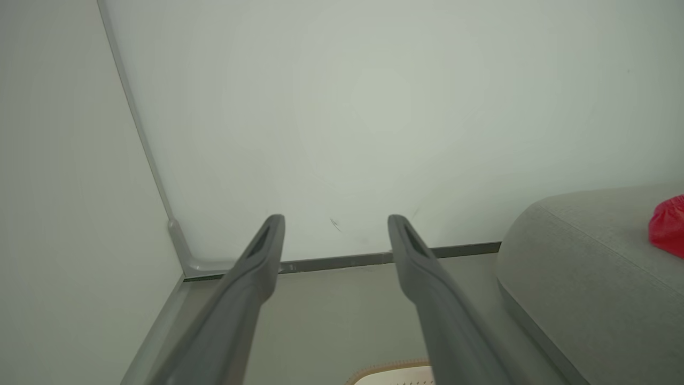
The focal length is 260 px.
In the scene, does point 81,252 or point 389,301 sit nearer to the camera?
point 81,252

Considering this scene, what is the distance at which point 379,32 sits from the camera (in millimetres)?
653

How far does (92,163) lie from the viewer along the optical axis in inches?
20.71

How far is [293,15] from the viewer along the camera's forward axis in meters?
0.625

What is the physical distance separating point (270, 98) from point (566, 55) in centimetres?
84.1

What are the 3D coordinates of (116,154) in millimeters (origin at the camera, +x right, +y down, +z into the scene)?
(-542, -121, 602)

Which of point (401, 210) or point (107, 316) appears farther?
point (401, 210)

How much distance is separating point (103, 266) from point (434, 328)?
2.319ft

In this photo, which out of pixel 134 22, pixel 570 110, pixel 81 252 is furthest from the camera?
pixel 570 110

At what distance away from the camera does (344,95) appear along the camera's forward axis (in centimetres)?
71.4

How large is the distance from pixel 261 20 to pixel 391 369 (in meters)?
0.823

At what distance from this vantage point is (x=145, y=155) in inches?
28.17

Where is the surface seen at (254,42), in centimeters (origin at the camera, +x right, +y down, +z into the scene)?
(-22.2, -41.1, 64.5)

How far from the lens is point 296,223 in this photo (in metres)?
0.871

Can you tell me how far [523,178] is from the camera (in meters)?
0.869

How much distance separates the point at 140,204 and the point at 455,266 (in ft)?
3.289

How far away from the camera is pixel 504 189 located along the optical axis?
880 mm

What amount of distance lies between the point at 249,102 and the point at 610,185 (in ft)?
4.160

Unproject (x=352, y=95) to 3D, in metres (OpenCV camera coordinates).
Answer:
(0.029, -0.302, 0.717)

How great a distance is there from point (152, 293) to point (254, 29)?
2.414ft

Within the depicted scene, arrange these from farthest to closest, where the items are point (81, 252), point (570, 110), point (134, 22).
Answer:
point (570, 110) > point (134, 22) > point (81, 252)

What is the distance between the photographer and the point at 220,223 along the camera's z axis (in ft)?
2.770
